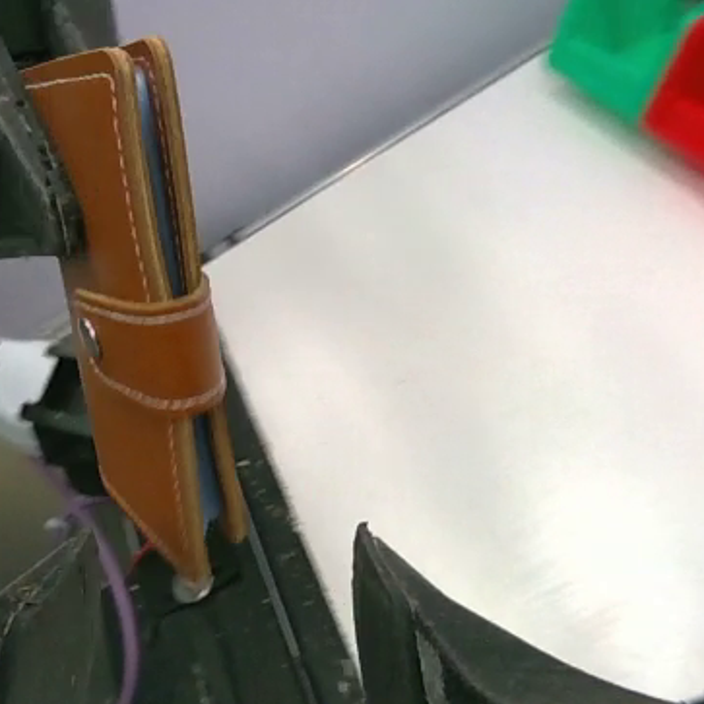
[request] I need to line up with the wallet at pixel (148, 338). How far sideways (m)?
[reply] Roughly 0.013 m left for the wallet at pixel (148, 338).
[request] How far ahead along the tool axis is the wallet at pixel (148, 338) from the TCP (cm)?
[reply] Approximately 2.6 cm.
